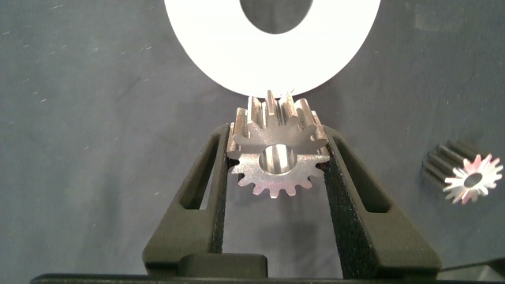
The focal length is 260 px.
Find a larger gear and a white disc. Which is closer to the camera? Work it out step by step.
Larger gear: at (278, 140), depth ≈ 10.1 cm
White disc: at (256, 61), depth ≈ 18.2 cm
Depths: 10.1 < 18.2
Answer: larger gear
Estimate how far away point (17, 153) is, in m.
0.199
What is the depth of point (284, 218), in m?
0.254
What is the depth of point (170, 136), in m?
0.205
